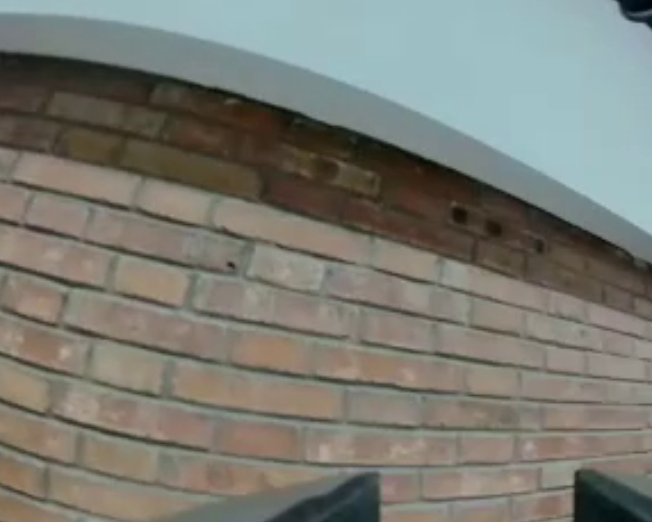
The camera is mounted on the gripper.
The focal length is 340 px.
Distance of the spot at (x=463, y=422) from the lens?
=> approx. 0.48 m
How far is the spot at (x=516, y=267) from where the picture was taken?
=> approx. 0.57 m
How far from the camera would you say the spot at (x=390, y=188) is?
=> approx. 0.58 m
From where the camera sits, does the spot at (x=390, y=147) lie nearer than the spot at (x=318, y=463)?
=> nope
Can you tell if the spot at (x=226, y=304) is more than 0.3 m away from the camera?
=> yep
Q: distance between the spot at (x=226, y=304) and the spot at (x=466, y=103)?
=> approx. 0.45 m
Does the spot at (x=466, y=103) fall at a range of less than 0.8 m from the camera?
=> yep
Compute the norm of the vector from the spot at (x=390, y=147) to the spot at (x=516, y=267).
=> approx. 0.32 m
